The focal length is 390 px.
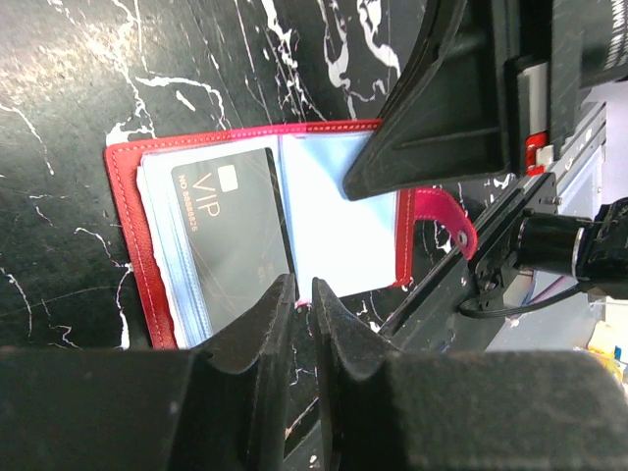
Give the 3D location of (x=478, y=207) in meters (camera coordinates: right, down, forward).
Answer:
(0.162, -0.029, 0.361)

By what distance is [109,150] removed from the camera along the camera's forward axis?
0.16 meters

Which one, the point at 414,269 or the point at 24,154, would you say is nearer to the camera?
the point at 24,154

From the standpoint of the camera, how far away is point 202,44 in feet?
0.57

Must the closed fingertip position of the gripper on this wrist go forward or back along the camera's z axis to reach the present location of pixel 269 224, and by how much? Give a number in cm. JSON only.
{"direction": "forward", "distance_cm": 5.7}

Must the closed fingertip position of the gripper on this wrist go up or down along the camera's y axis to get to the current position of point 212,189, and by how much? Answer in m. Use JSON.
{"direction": "up", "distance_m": 0.042}

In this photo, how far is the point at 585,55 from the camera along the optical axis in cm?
14.9

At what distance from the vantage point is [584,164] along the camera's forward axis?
21.32 inches

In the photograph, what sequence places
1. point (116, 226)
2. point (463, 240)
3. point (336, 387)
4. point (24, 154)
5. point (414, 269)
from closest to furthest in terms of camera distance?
point (336, 387), point (24, 154), point (116, 226), point (463, 240), point (414, 269)

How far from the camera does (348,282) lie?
0.766ft

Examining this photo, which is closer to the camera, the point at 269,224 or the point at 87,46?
the point at 87,46

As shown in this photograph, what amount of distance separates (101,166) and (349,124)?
11.6 centimetres

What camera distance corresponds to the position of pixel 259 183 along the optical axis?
0.20 meters

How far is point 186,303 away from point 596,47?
0.20m

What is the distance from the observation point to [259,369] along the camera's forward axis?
61 millimetres

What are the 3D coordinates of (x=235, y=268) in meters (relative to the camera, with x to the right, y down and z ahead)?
(-0.038, 0.015, 0.201)

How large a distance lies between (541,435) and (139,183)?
168 mm

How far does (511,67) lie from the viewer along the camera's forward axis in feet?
0.50

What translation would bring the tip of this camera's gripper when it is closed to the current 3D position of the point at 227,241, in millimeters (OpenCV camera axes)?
(-39, -17, 46)

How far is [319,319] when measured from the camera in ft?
0.35

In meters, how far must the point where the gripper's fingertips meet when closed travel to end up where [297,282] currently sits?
0.08

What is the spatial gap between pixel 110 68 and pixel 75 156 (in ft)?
0.13

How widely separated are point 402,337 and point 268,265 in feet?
0.53

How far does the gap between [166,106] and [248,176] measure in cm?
5.0

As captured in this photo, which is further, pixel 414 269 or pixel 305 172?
pixel 414 269

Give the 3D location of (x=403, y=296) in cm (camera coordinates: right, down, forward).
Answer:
(7.7, 4.6, 30.4)

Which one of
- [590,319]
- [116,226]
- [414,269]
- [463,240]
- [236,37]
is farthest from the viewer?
[590,319]
